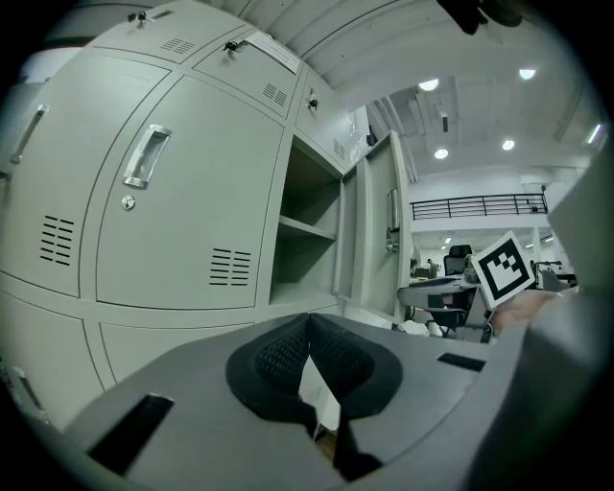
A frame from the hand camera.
> Which one is farther, camera-wise: the spot at pixel (339, 170) or the spot at pixel (372, 319)?
spot at pixel (372, 319)
> Which one's nearer, the spot at pixel (299, 301) or the spot at pixel (228, 290)?
spot at pixel (228, 290)
> closer to camera: the spot at pixel (298, 178) or the spot at pixel (279, 321)?
spot at pixel (279, 321)
> In the actual world, the spot at pixel (372, 319) is how far from the spot at pixel (339, 170) in millimetres?
645
